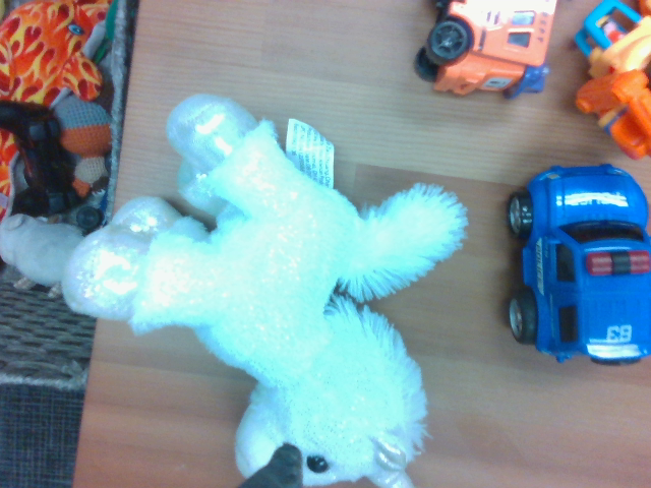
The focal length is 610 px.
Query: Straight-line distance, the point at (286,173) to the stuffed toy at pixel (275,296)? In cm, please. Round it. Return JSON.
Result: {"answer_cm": 5}
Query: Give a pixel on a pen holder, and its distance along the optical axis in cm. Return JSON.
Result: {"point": null, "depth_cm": null}
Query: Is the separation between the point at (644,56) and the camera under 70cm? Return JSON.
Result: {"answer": true}
